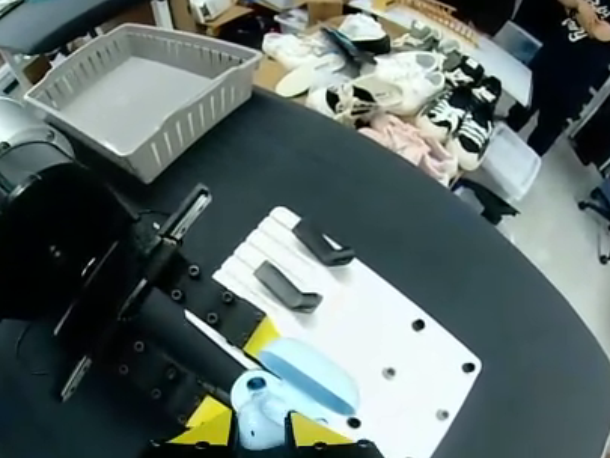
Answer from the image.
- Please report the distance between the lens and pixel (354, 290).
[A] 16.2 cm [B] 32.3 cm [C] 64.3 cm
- B
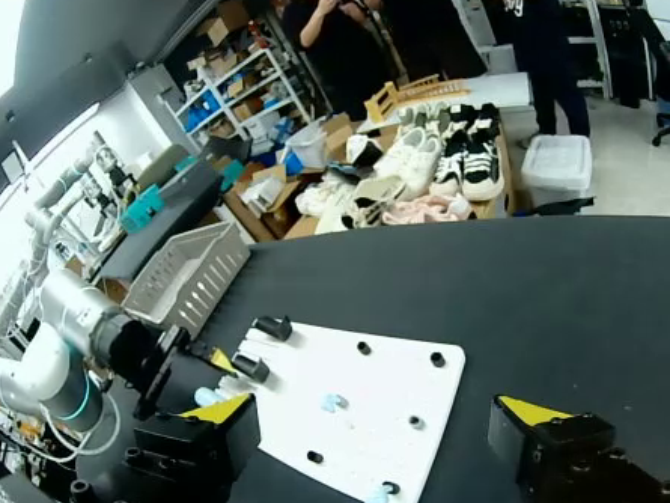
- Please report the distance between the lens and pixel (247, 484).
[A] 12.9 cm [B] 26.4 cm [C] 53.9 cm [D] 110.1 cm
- B
